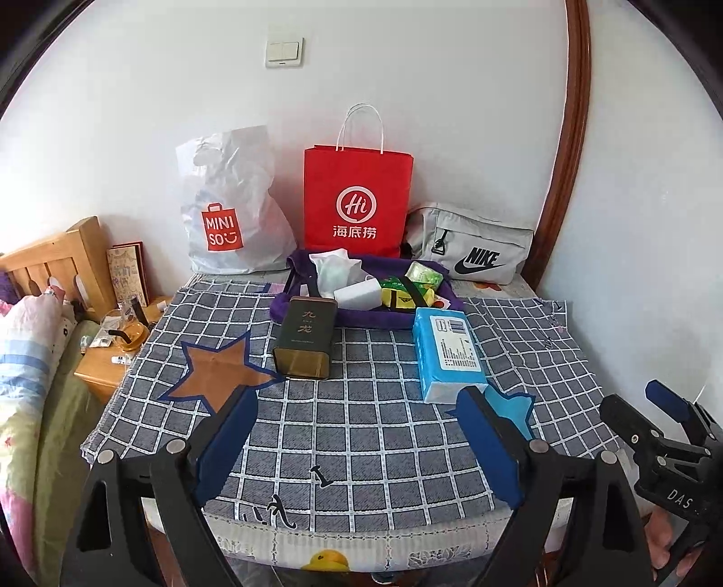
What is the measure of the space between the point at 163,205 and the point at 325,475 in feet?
2.598

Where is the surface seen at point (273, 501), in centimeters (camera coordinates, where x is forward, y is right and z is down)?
(25.0, -9.4, 21.0)

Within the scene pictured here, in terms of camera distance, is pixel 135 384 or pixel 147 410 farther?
pixel 135 384

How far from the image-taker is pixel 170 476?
0.054 metres

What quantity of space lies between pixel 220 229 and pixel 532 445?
573 mm

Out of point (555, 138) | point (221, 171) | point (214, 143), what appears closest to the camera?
point (214, 143)

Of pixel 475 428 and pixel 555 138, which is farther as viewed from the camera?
pixel 555 138

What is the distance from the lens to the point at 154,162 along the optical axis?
1.735 ft

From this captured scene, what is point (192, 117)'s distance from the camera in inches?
18.72

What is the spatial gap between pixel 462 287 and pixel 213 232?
0.580 m

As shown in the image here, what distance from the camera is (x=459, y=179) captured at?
0.644 m

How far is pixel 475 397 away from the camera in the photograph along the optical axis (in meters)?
0.101

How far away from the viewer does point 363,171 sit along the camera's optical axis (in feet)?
1.702

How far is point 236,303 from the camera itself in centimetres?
51.4

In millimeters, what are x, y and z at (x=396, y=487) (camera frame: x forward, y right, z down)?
(281, 46, 206)

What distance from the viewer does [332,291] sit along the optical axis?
0.530 meters

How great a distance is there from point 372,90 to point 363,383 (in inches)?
24.89
